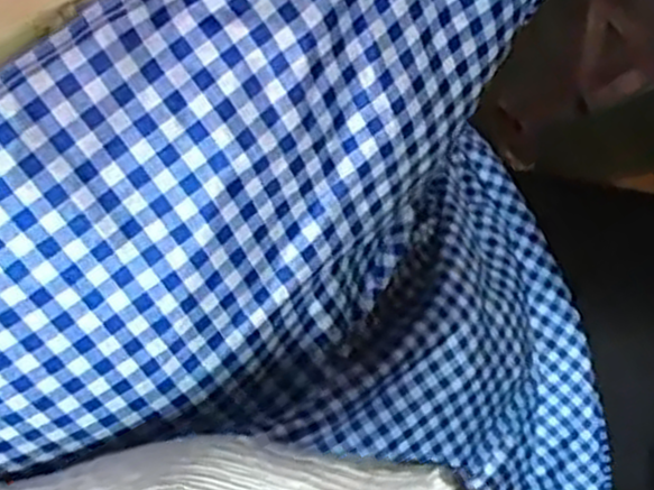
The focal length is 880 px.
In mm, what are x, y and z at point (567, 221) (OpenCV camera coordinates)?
(152, -14, 559)

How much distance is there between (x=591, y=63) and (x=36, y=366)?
103.9cm

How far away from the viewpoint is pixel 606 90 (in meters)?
1.138

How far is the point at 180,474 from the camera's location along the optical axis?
0.698 ft

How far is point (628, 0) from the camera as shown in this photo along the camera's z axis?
42.32 inches

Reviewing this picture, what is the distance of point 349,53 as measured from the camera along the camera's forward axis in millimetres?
242

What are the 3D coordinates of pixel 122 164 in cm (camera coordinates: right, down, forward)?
(-5.0, -1.9, 21.7)

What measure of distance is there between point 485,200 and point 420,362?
0.134 meters

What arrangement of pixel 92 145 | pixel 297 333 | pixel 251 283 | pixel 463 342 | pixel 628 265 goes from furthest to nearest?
pixel 628 265
pixel 463 342
pixel 297 333
pixel 251 283
pixel 92 145

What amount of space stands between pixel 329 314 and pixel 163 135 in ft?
0.312

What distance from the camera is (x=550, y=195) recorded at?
1.846ft

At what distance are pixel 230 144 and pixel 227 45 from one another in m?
0.024

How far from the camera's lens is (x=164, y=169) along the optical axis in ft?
0.727

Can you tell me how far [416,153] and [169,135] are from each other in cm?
8.4

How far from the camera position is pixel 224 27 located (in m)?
0.222

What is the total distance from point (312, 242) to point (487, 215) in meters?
0.255

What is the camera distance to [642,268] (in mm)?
541

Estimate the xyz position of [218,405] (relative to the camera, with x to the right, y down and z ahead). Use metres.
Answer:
(-0.033, 0.048, 0.264)

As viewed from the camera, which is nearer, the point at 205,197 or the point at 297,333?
the point at 205,197

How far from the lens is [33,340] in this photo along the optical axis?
22.0 cm

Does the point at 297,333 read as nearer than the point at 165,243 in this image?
No

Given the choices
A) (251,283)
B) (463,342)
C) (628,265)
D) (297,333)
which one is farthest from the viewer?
(628,265)

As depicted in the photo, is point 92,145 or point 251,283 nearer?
point 92,145
